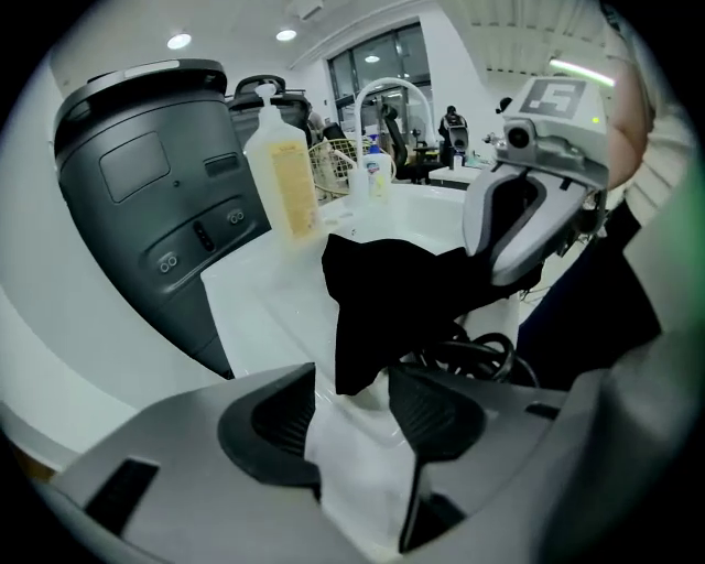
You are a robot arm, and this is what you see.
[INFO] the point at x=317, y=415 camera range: 11.0 centimeters.
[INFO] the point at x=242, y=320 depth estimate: 19.5 centimeters.
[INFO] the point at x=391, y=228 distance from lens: 50.8 centimeters.
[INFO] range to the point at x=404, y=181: 183.7 centimeters.
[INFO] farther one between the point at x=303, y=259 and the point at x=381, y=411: The point at x=303, y=259.
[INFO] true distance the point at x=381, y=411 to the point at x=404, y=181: 227.8 centimeters.
